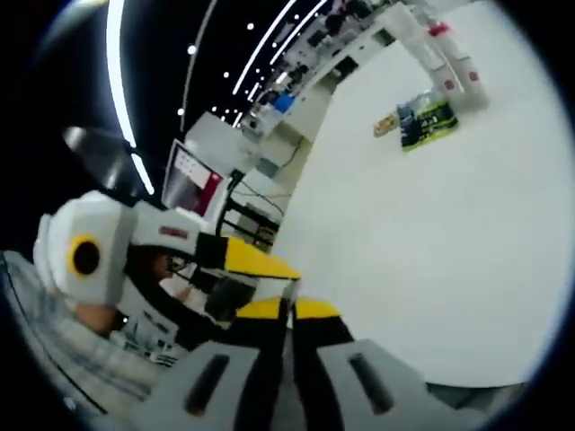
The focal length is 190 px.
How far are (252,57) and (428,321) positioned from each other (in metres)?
5.826

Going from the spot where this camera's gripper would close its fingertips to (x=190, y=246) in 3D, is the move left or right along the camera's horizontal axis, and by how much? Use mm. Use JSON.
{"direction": "left", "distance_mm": 74}

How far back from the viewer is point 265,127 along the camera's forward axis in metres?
3.364

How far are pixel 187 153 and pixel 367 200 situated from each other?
1.812 ft

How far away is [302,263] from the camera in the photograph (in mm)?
356

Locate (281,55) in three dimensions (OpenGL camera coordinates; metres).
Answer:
(-0.181, 4.569, -3.978)

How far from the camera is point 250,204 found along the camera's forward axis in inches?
78.32

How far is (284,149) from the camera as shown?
144.03 inches

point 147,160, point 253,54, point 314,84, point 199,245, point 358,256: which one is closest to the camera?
point 199,245

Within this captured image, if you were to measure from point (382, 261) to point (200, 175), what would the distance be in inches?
22.95

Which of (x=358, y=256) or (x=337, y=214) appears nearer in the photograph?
(x=358, y=256)

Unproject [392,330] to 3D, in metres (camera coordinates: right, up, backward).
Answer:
(0.107, -0.120, -0.144)

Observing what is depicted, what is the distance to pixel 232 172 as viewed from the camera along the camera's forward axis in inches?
177.63

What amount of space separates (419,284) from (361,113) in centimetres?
50.3

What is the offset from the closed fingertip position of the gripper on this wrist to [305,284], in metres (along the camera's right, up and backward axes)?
(0.020, -0.067, -0.184)

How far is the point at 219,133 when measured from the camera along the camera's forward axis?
4.188 meters

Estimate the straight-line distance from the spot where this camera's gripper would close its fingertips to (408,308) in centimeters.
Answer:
11.8

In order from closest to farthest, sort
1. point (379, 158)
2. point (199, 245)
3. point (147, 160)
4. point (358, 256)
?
point (199, 245), point (358, 256), point (379, 158), point (147, 160)

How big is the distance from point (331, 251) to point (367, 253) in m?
0.075

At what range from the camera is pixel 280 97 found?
263.2cm

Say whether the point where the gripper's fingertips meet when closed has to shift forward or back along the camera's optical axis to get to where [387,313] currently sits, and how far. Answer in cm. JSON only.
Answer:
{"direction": "forward", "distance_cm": 3.3}

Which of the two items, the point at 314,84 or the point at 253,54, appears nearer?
the point at 314,84

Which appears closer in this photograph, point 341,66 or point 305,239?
point 305,239

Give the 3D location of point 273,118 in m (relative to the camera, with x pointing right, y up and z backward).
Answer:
(-0.258, 1.708, -3.072)

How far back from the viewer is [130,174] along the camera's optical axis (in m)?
2.561

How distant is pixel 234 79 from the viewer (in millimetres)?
4146

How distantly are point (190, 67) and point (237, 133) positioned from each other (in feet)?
7.384
